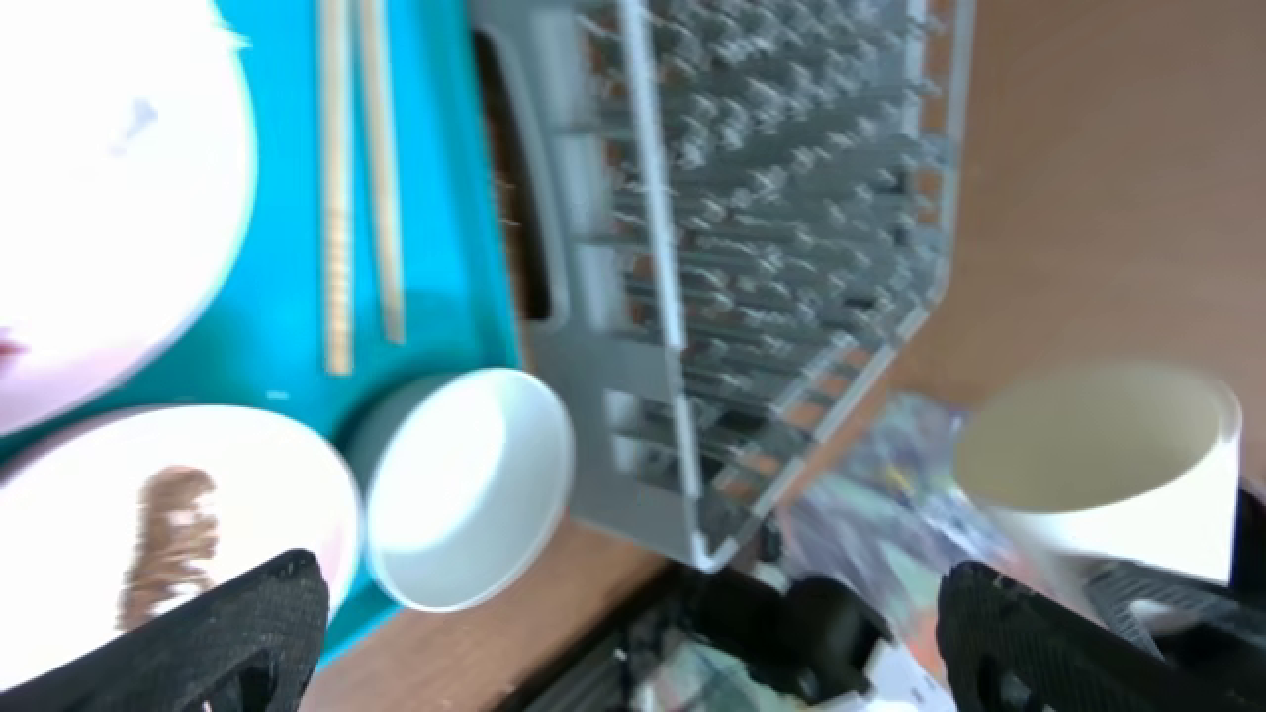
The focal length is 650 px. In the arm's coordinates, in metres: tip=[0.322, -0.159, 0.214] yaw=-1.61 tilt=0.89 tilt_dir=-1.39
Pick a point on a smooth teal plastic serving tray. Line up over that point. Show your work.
Smooth teal plastic serving tray: at (248, 358)
Going straight down, the gripper lands at: (180, 342)
Offset right in the image ~ 0.026 m
Offset up in the image ~ -0.014 m
Image right, in the arm's axes = (cos(yaw), sin(yaw)) = (cos(-1.61), sin(-1.61)) = (-0.039, -0.999)
Image up, in the arm's axes = (-sin(yaw), cos(yaw)) = (0.999, -0.039)
Move = offset right * image right + offset up * image up = 0.026 * (-0.039, -0.999) + (-0.014) * (0.999, -0.039) = (-0.015, -0.025) m
New position = tip + move = (0.322, -0.159) + (-0.015, -0.025) = (0.307, -0.184) m
Length of the move = sqrt((-0.015)**2 + (-0.025)**2) = 0.029 m
Lined up before the move (within 0.02 m)? 0.029 >= 0.02, so no
